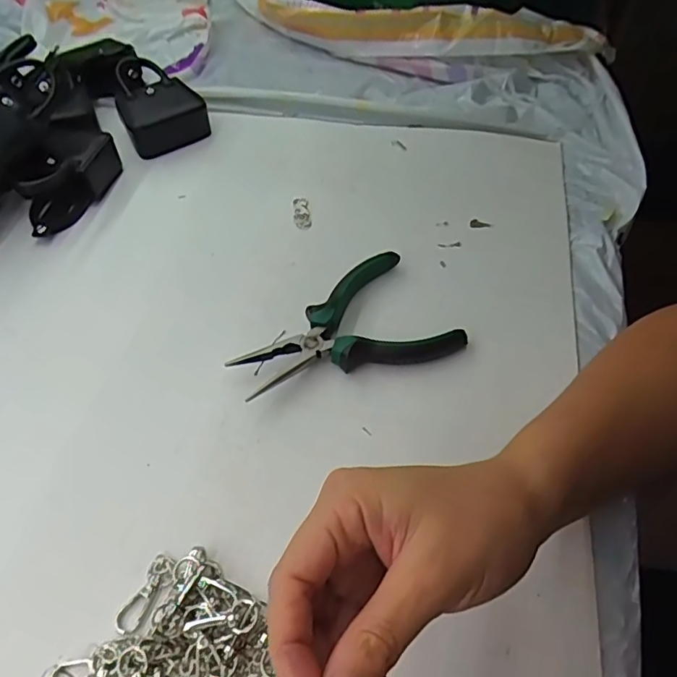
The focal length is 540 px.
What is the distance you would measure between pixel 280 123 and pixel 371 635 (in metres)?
0.48

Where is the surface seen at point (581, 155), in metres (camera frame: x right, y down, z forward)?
(0.227, -0.170, 0.504)

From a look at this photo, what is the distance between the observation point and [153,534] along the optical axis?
1.012 feet

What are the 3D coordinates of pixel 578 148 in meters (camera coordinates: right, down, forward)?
(0.226, -0.178, 0.508)

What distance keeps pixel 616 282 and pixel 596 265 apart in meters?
0.02

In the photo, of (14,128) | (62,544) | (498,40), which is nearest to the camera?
(62,544)

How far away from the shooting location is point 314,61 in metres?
0.62

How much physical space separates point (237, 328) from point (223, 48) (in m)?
0.41

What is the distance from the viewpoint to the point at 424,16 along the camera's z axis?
1.769 feet

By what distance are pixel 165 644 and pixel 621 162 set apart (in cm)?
50.7

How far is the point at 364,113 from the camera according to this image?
0.54m

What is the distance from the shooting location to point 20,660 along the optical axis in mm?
273

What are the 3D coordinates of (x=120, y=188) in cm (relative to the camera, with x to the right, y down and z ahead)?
(-20.2, -13.9, 50.1)

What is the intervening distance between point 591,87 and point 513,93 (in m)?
0.09

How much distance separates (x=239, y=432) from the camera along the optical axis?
34.7 cm

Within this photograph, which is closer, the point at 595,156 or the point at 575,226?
the point at 575,226

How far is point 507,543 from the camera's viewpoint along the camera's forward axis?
19.9 cm

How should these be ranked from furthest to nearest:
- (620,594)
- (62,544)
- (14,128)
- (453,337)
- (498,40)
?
(498,40), (14,128), (453,337), (62,544), (620,594)

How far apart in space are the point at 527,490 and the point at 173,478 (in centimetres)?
21.1

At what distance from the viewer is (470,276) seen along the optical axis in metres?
0.43

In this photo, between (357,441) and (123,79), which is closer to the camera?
(357,441)

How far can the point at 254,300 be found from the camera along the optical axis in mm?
415

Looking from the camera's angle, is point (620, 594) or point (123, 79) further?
point (123, 79)
